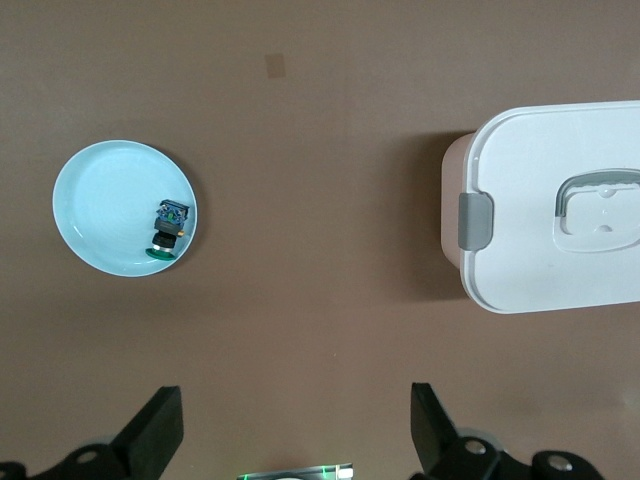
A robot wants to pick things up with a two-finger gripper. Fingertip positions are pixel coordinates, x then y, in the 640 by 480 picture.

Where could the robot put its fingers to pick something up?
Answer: [[145, 241], [163, 275]]

